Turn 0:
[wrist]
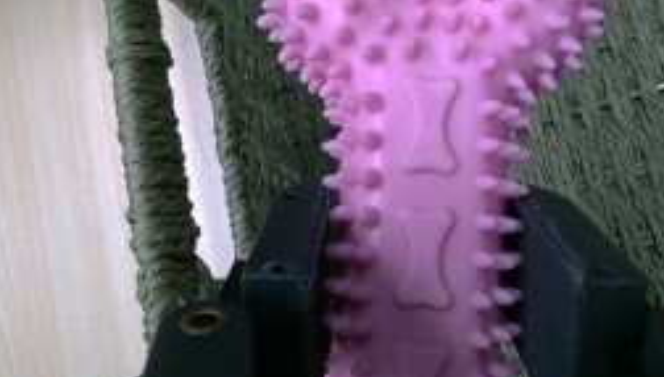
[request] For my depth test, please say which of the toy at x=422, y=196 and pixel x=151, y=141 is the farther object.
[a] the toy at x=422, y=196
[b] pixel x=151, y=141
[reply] b
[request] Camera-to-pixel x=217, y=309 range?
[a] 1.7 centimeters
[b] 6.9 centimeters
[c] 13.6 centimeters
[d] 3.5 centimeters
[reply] b
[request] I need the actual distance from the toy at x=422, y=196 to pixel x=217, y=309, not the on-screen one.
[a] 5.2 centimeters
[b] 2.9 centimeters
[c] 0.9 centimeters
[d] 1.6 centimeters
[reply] b
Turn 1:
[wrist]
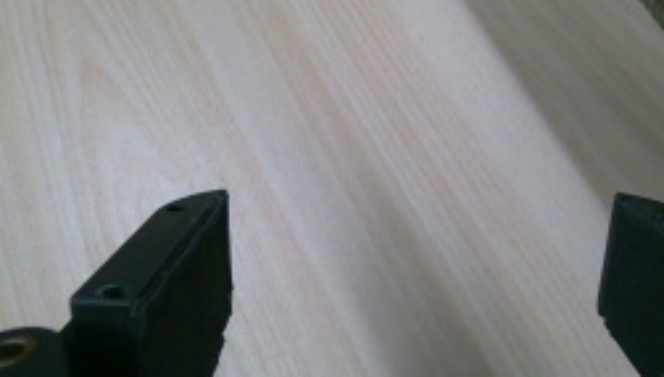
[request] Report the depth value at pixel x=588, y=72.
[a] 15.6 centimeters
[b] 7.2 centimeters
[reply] a
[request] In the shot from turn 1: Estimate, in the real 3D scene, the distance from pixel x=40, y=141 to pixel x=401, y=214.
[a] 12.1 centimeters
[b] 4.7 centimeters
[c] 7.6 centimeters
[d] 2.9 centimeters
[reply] a
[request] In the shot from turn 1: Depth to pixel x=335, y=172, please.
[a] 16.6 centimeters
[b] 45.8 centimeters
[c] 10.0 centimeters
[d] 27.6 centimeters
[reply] a
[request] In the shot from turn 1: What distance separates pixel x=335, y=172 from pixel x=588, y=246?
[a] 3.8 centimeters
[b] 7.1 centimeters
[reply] b
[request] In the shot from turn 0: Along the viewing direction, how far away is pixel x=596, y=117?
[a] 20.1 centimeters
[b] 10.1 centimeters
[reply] a
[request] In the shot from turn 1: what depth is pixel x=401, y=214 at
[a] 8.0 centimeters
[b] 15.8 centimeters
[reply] b
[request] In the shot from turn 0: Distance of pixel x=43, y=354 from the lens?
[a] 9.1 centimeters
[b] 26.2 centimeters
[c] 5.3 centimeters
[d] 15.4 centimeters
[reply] b
